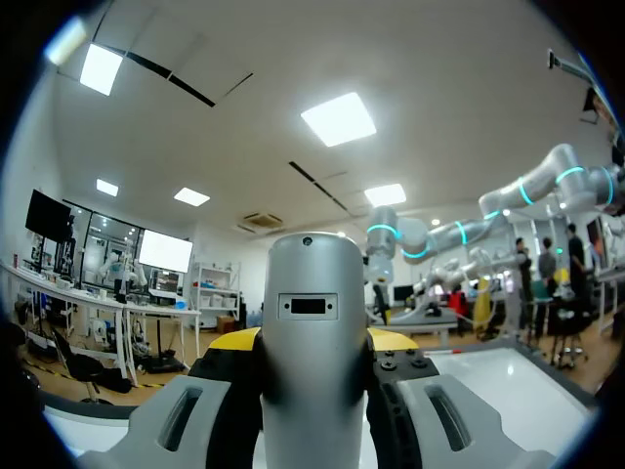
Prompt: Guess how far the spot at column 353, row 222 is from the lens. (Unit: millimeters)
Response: Roughly 4538 millimeters.

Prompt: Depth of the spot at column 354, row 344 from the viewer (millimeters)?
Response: Roughly 78 millimeters.

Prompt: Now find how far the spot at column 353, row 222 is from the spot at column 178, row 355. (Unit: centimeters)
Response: Roughly 415.5 centimeters.

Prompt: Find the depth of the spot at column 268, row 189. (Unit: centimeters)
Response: Roughly 326.2 centimeters.

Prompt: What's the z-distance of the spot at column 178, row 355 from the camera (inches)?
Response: Roughly 78.1 inches.

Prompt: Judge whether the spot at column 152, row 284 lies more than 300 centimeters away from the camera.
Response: No.

